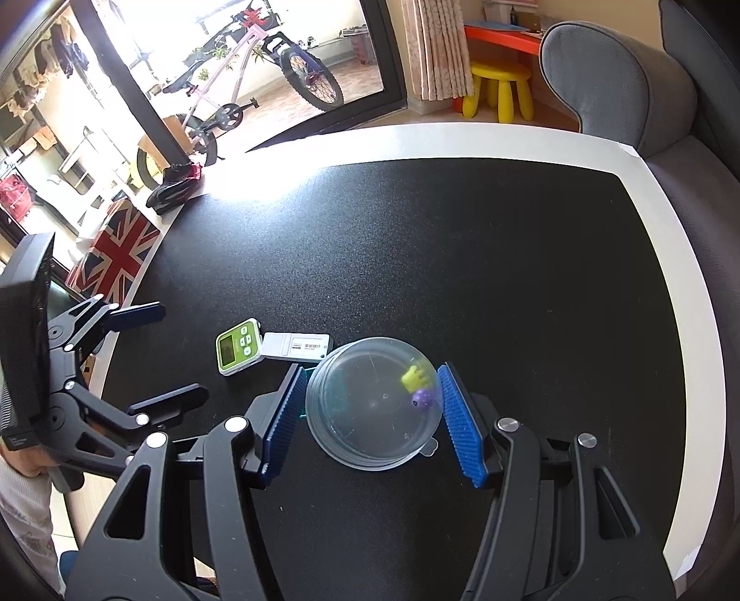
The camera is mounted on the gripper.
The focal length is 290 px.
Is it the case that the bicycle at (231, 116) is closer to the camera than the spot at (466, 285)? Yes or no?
No.
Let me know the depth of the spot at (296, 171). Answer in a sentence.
Seen from the camera, the spot at (296, 171) lies at a depth of 336 mm.
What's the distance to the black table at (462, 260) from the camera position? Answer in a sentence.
From the lens, the black table at (462, 260) is about 215 mm away.
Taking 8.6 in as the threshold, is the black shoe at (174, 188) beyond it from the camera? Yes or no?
Yes.
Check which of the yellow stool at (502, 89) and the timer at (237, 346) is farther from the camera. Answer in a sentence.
Comparing the timer at (237, 346) and the yellow stool at (502, 89), the more distant object is the yellow stool.
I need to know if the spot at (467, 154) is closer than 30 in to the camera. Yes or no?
Yes.
